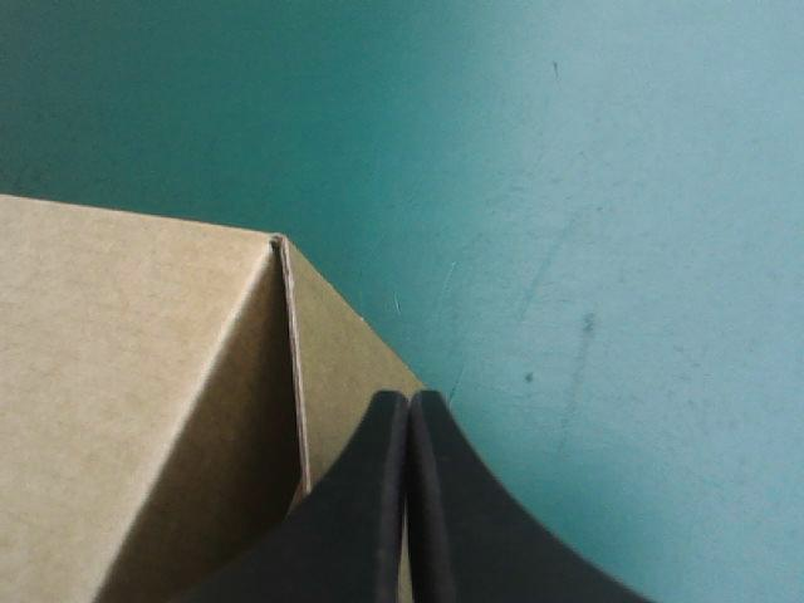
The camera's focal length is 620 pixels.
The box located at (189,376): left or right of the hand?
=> Left
